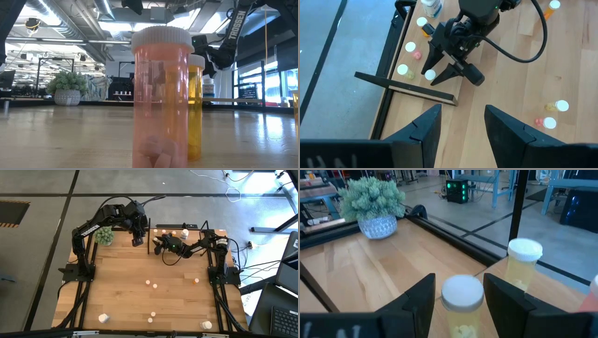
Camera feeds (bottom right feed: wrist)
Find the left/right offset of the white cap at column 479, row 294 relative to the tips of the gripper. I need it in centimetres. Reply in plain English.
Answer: To be in line with the white cap at column 479, row 294, the fingertips should slide 0.7 centimeters right.
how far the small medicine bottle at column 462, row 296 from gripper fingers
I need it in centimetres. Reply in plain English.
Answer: The distance separating the small medicine bottle at column 462, row 296 from the fingertips is 2.4 centimeters.
